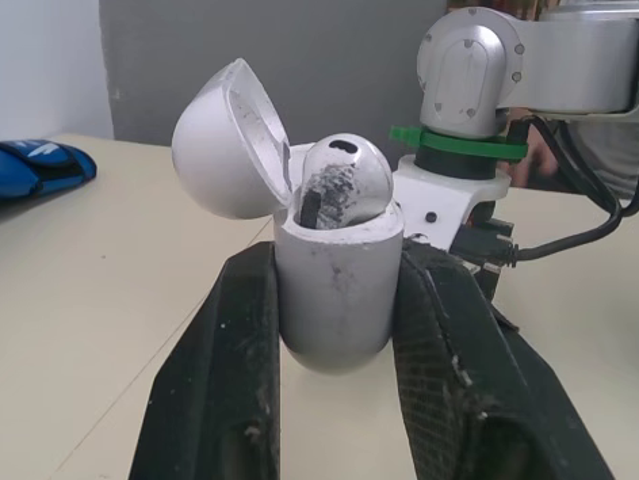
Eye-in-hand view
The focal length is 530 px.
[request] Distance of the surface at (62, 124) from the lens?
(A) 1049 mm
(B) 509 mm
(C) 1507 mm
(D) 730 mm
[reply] D
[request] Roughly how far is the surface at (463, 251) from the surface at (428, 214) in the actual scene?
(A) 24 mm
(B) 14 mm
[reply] A
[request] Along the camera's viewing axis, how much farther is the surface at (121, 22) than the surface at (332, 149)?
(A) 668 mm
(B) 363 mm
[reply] A
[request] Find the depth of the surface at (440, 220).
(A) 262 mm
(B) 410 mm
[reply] A
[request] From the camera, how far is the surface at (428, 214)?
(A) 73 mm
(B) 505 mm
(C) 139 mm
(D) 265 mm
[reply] D
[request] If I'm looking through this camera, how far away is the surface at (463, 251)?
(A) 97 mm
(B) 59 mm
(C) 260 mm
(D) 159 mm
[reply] C
